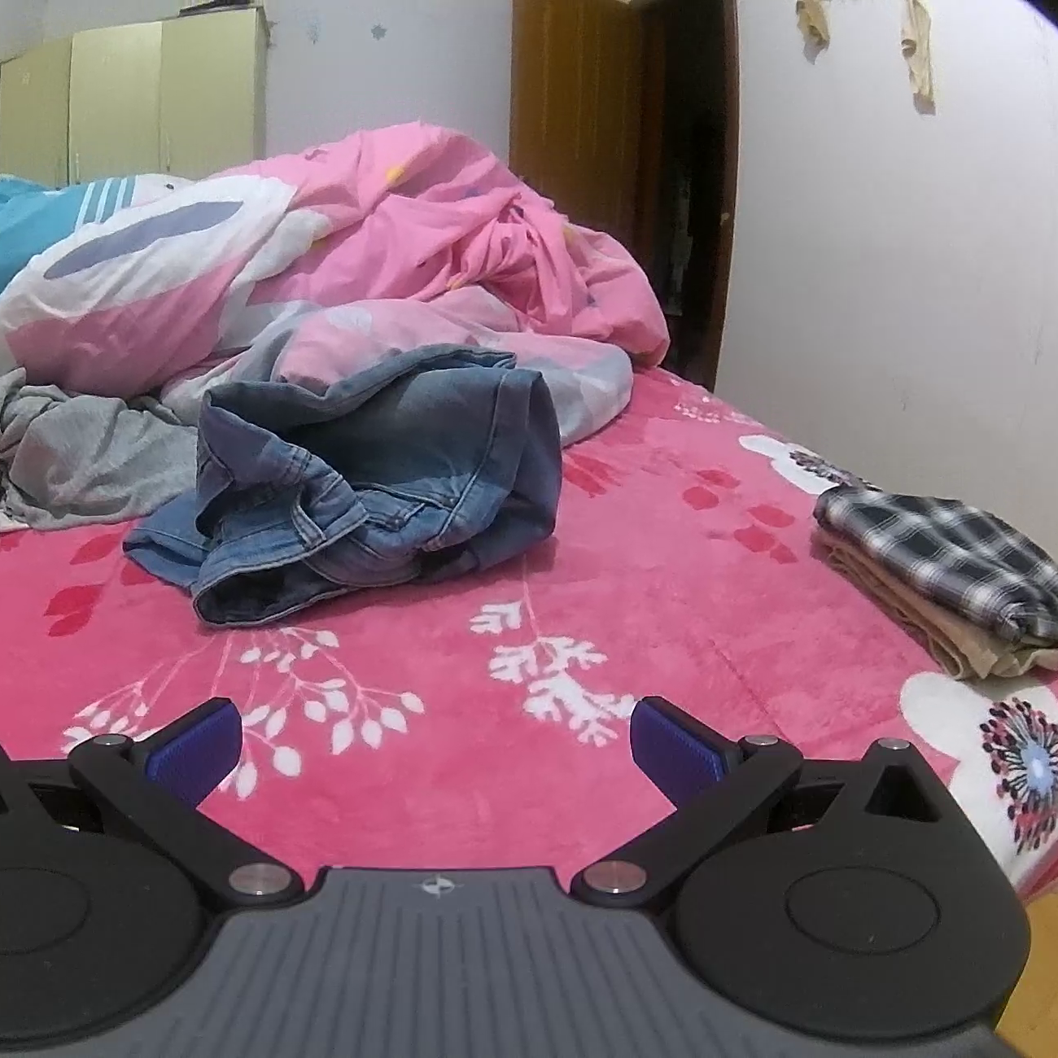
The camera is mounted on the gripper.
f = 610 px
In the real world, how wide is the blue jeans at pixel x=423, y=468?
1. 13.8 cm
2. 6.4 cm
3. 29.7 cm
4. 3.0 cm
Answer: 1.
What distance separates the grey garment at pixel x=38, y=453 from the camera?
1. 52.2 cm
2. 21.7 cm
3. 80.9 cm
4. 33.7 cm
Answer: 1.
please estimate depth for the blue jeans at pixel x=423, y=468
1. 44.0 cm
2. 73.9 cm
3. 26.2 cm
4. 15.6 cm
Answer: 1.
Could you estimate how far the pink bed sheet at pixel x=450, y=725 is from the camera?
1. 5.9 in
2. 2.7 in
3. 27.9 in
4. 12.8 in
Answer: 4.
